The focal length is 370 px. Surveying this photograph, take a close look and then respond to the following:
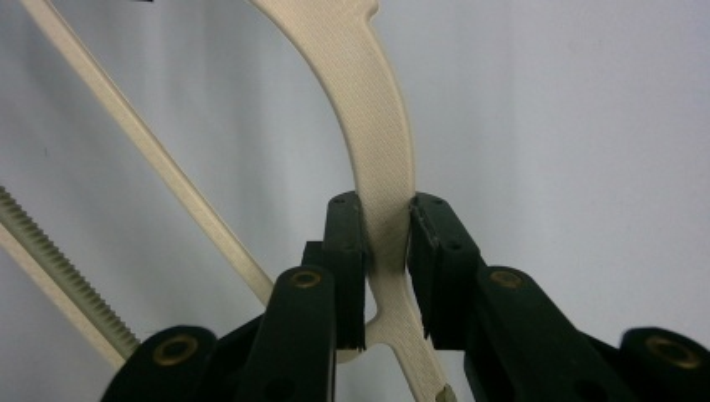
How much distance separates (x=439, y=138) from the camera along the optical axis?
193 millimetres

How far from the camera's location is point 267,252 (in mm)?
175

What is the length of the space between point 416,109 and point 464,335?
0.14m

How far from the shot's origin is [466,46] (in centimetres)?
19.8

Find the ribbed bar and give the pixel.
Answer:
[51,258]

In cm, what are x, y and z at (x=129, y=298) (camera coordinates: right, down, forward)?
(-10.1, 4.4, 16.3)

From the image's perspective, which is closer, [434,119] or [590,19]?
[434,119]

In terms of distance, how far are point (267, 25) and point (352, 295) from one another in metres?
0.15

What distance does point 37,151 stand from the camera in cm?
15.7

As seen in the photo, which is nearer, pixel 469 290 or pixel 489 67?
pixel 469 290

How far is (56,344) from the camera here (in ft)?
0.52

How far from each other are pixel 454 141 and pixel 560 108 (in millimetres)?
70

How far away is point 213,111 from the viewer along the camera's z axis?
172 millimetres

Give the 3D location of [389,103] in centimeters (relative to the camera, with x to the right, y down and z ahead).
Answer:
(0.8, -2.2, 8.1)

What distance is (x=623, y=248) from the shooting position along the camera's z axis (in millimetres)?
215

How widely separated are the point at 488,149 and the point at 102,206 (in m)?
0.19

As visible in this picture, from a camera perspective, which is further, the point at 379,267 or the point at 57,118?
the point at 57,118

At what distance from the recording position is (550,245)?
0.20m
